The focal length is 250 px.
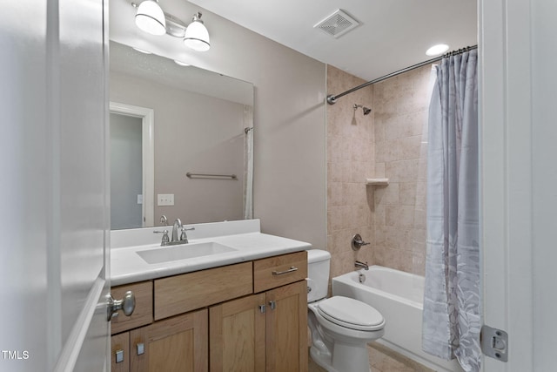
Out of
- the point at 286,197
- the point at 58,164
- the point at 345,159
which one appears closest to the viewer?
the point at 58,164

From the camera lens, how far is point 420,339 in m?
1.85

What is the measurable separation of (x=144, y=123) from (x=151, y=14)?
1.86 feet

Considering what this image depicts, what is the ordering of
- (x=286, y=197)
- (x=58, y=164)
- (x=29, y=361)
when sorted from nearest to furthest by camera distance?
(x=29, y=361), (x=58, y=164), (x=286, y=197)

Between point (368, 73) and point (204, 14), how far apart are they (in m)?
1.66

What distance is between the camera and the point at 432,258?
166cm

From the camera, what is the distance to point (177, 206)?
153cm

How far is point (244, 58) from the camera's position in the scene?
1830mm

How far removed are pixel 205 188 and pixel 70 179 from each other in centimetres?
135

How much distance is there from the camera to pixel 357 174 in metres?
2.60

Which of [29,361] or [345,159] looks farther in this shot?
[345,159]

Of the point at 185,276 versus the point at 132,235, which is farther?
the point at 132,235

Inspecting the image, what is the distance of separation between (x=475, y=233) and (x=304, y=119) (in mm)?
1431

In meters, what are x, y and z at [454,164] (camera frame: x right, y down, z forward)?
(1.14, -0.14, 1.65)

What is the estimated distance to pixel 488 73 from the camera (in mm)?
482

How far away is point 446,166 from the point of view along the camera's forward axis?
65.7 inches

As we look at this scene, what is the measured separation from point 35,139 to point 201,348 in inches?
42.9

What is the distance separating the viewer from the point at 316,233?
2215mm

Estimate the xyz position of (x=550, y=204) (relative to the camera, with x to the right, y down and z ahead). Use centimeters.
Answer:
(46, 3, 43)

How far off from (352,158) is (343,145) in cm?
18

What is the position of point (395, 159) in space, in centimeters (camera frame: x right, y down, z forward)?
(120, -27, 262)

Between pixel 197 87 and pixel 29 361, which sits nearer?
pixel 29 361

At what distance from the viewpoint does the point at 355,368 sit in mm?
1616
